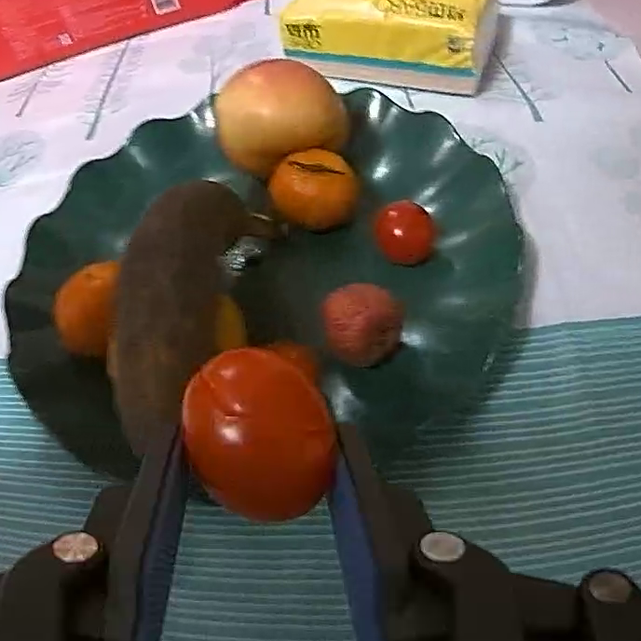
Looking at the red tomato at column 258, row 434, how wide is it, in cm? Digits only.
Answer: 3.0
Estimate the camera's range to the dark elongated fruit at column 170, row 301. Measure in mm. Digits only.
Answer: 170
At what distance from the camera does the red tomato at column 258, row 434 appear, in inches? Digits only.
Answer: 4.1
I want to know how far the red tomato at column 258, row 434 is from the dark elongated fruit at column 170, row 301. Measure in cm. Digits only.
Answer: 7.4
